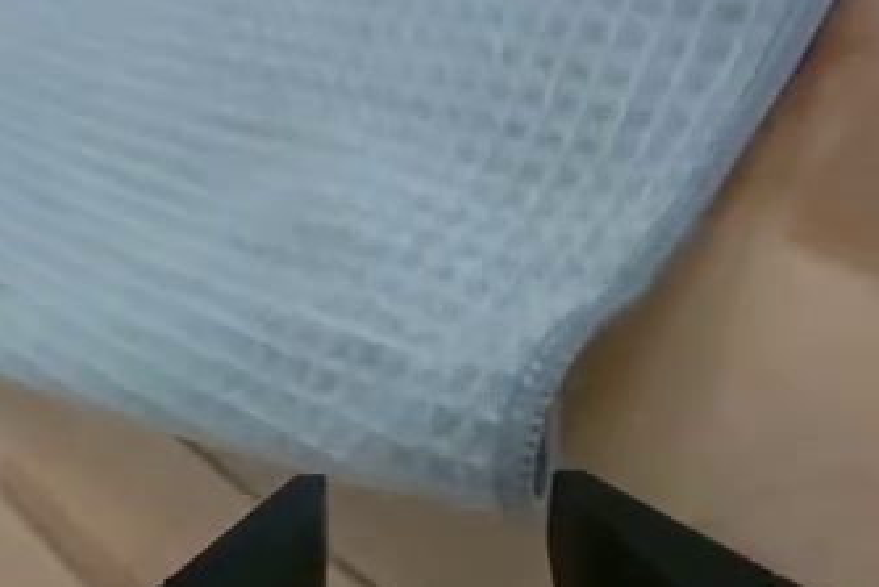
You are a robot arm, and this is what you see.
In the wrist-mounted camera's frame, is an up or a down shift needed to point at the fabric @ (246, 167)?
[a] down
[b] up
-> [b] up
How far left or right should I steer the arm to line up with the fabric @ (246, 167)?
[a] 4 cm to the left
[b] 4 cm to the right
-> [a] 4 cm to the left
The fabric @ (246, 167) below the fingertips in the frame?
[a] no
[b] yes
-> [a] no
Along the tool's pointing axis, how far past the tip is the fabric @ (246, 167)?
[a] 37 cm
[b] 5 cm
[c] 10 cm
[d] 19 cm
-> [c] 10 cm
